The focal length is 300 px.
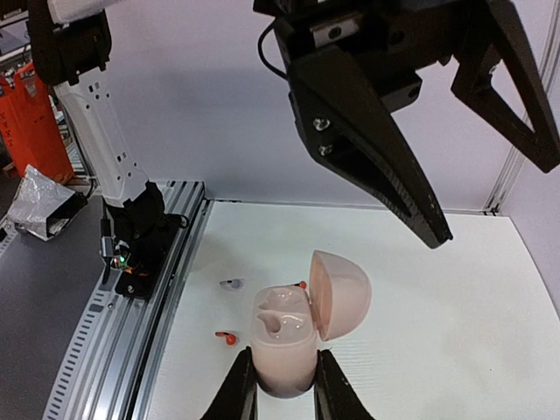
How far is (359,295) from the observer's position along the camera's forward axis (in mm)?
92

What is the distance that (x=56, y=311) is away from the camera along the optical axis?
0.405m

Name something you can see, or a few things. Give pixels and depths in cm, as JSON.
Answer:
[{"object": "opened charging case", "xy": [289, 337], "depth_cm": 7.7}]

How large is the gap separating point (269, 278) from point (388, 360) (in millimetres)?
228

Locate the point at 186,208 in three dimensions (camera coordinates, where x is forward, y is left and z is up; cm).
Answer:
(61.2, 20.0, 0.1)

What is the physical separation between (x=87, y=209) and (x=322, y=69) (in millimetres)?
703

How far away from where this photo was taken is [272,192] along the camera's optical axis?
690 mm

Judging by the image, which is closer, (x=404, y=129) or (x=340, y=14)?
(x=340, y=14)

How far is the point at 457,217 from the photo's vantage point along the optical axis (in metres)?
0.584

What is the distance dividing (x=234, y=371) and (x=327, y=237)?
1.583 ft

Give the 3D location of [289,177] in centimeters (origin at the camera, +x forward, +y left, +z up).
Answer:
(65.7, -1.7, 7.0)

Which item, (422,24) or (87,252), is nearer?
(422,24)

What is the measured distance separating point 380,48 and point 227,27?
446mm

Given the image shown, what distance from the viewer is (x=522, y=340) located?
1.164ft

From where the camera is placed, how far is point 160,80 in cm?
52.5

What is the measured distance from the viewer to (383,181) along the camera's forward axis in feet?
0.383

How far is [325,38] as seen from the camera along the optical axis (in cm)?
10.6

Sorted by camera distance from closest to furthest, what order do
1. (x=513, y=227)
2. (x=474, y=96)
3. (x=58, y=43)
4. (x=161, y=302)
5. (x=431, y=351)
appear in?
(x=474, y=96) < (x=58, y=43) < (x=431, y=351) < (x=161, y=302) < (x=513, y=227)
